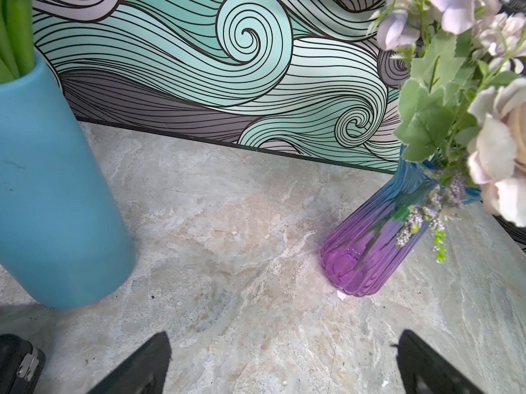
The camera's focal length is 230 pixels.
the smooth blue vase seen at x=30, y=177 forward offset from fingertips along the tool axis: 73 mm
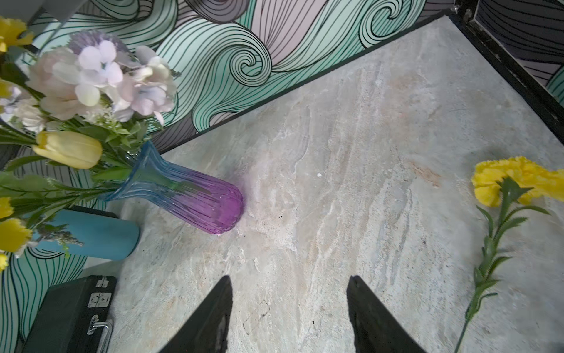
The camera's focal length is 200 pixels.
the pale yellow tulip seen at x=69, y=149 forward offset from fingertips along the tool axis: 111 mm
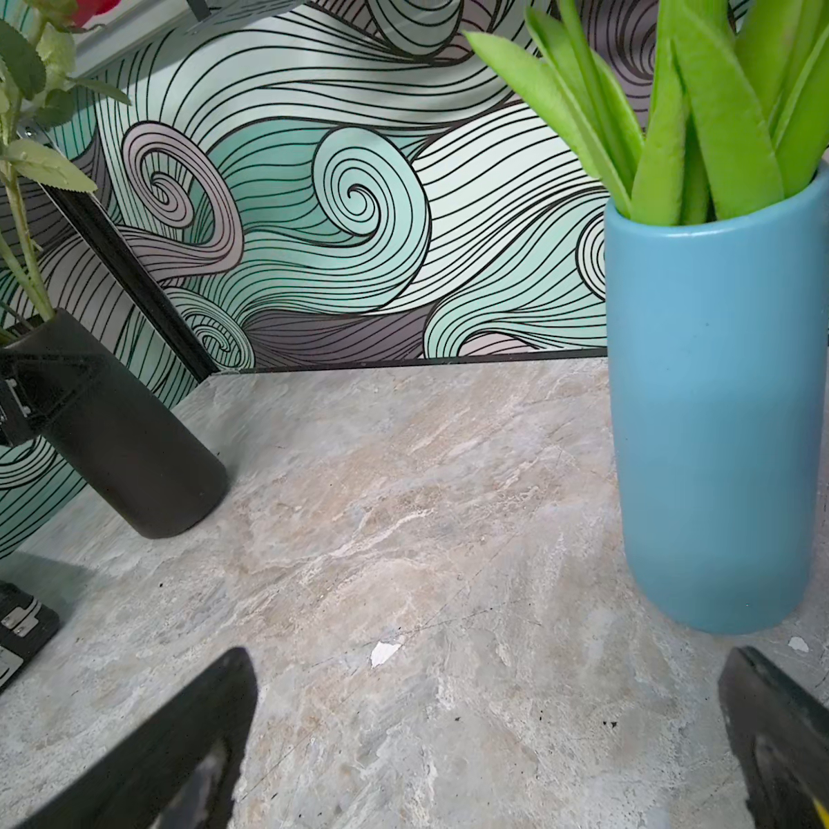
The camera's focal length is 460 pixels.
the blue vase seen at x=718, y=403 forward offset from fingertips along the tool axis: 101 mm
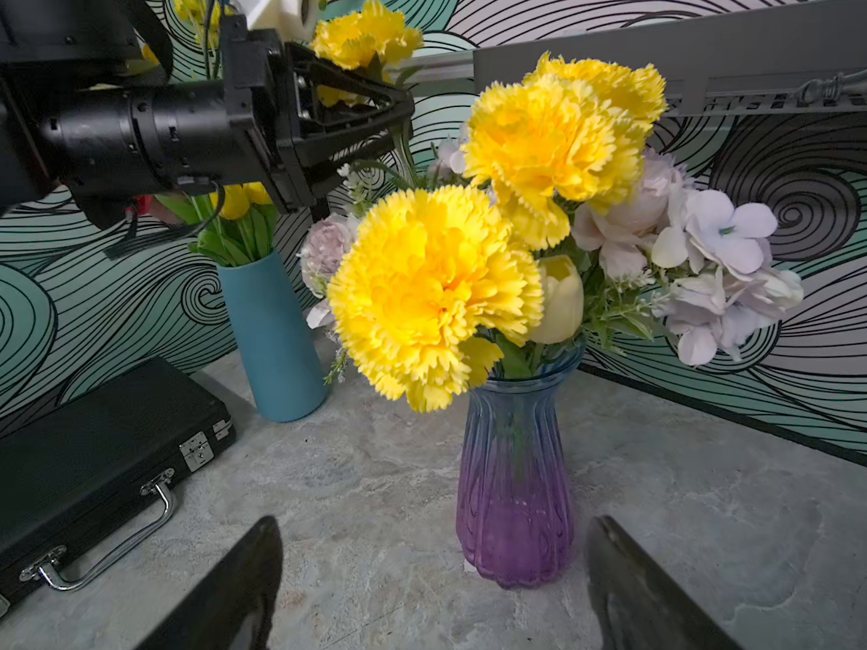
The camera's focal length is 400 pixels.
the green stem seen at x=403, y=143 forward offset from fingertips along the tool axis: 222 mm
